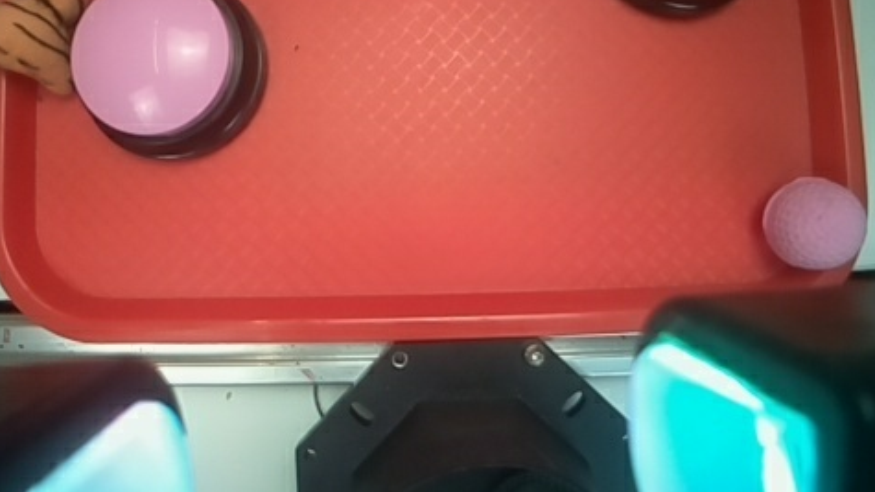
the pink ball measured width (centimeters) = 4.5
the pink-capped button near (155, 58) to the striped orange plush toy near (30, 26) straight line (centimeters) = 5.7
the pink ball distance from viewpoint (centimeters) = 26.2
